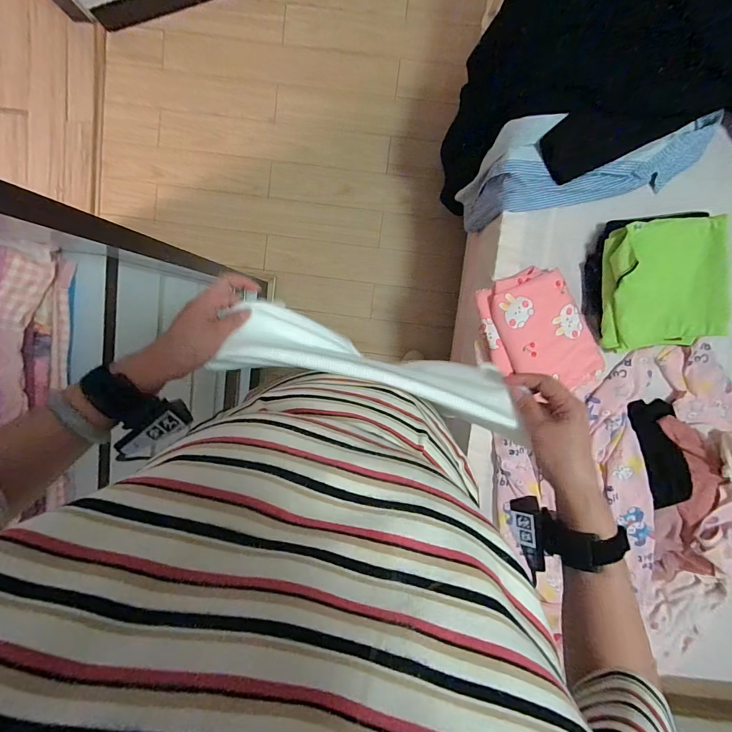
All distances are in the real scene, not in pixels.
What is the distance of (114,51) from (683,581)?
2125 mm

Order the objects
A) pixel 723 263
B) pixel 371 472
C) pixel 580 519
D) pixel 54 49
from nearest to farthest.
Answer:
pixel 371 472 < pixel 580 519 < pixel 723 263 < pixel 54 49

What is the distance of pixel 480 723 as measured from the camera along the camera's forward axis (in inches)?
6.41

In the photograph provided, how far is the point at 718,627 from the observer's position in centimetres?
185.1

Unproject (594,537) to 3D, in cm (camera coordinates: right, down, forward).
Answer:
(21.1, 15.8, 34.9)

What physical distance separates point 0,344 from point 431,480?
28.41 inches

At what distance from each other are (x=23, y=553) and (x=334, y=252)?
1.289m

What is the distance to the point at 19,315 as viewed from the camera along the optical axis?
0.602m

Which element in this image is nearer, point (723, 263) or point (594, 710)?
point (594, 710)

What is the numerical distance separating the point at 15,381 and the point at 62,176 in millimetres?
1020

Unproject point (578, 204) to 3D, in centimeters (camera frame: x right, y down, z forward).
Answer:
(42.5, -32.2, 75.6)

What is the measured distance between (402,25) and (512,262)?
0.993 metres

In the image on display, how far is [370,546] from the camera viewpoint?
0.203m

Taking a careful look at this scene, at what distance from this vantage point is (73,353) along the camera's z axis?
27.30 inches

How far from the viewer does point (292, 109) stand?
1262 mm

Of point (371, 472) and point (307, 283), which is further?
point (307, 283)

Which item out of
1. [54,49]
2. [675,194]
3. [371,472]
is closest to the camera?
[371,472]

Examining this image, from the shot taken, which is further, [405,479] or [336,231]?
[336,231]

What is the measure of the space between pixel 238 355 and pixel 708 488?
91.6 cm

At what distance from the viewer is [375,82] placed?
1.261 m

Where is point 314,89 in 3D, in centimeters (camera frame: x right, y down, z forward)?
(-17.1, -92.3, 126.6)

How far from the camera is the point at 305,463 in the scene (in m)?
0.226

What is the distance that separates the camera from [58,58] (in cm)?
119.8
